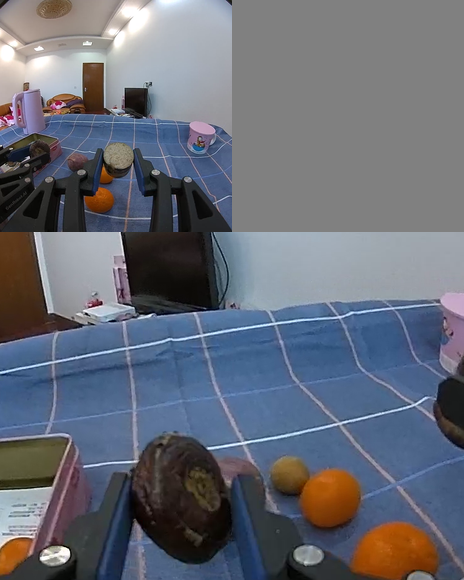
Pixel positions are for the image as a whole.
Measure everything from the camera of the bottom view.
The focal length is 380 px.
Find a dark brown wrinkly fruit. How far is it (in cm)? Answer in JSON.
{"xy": [180, 505], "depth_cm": 10.4}
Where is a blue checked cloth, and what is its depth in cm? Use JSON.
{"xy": [192, 386], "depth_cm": 40.3}
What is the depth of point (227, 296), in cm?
177.9
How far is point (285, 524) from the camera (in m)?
0.09
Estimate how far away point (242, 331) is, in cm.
43.5
